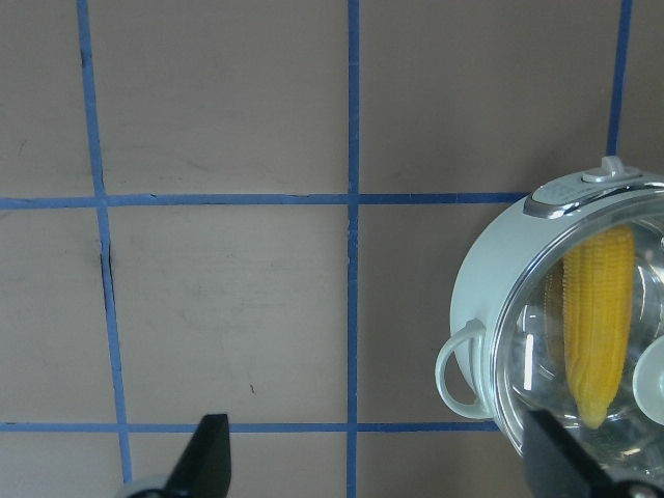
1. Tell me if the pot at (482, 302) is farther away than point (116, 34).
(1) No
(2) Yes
1
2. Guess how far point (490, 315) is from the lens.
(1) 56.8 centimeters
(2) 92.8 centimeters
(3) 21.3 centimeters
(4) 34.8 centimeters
4
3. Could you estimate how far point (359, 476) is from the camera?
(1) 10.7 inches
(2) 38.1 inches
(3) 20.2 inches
3
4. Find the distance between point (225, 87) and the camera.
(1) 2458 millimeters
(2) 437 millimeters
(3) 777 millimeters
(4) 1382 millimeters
2
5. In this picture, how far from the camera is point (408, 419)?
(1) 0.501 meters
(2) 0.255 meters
1
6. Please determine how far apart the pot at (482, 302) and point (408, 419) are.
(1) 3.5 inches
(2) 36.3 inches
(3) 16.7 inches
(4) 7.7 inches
4
